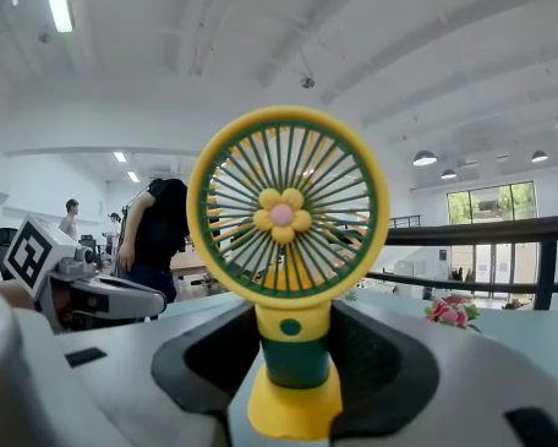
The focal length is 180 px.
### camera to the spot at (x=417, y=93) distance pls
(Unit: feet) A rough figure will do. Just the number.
9

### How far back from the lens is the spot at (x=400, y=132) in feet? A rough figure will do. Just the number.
13

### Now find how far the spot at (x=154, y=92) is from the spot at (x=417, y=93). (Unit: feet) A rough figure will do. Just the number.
15

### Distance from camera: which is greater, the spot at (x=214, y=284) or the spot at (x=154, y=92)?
spot at (x=154, y=92)

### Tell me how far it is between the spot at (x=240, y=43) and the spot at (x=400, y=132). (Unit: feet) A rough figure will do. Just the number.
14

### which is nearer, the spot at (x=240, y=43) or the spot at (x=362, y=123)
spot at (x=240, y=43)

